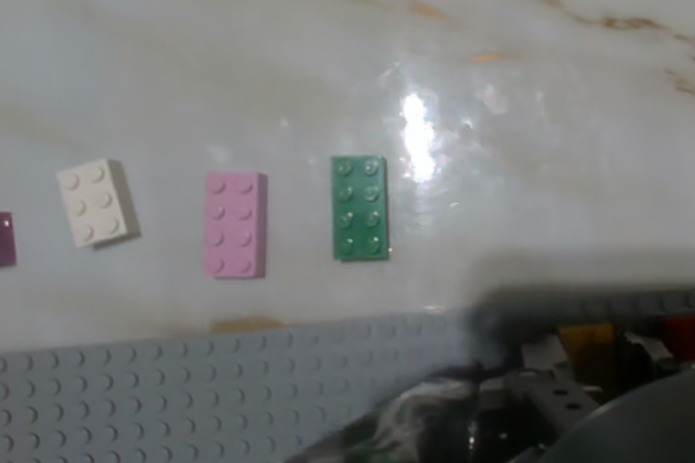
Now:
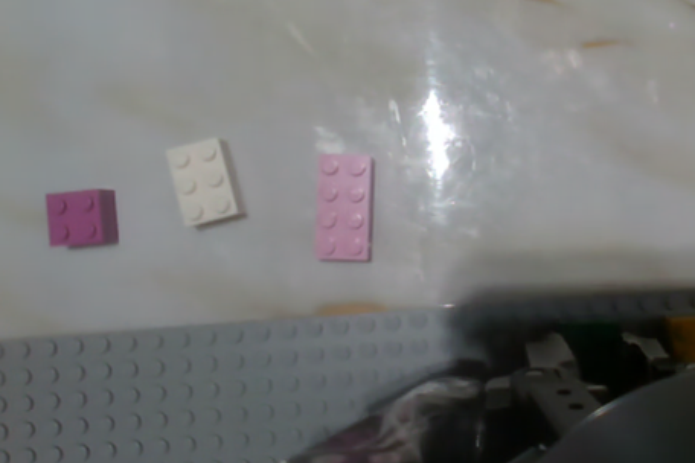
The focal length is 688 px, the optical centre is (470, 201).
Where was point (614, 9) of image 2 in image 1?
[501, 23]
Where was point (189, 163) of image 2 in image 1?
[79, 185]
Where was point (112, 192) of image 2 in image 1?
[7, 214]
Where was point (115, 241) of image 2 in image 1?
[11, 263]
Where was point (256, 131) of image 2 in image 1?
[148, 151]
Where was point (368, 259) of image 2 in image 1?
[258, 275]
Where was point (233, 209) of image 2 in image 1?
[123, 229]
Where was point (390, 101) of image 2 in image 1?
[281, 118]
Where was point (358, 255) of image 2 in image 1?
[247, 271]
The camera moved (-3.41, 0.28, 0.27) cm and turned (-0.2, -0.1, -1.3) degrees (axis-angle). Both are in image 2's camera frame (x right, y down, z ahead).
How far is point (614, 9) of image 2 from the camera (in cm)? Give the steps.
Match in image 1: (501, 23)
Lens distortion: small
With the camera's turn undone = (501, 23) rotated by (0.2, 0.1, 1.3) degrees = (506, 21)
Shift in x = 506 − 614 = -108 px
Pixels from centre = 506 − 470 = 36 px
Depth = (focal length × move right − pixels from centre × move ahead) ÷ shift = (688 × (-3.41) − 36 × 0.27) ÷ (-108) = (-2346.08 − 9.72) ÷ (-108) = -2355.8 ÷ (-108) = 21.8 cm
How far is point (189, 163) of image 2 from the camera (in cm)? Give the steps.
Match in image 1: (79, 185)
Lens distortion: small
With the camera's turn undone = (79, 185) rotated by (0.2, 0.1, 1.3) degrees = (81, 174)
Shift in x = 81 − 189 = -108 px
Pixels from centre = 81 − 470 = -389 px
Depth = (focal length × move right − pixels from centre × move ahead) ÷ shift = (688 × (-3.41) − (-389) × 0.27) ÷ (-108) = (-2346.08 − (-105.03)) ÷ (-108) = -2241.05 ÷ (-108) = 20.8 cm
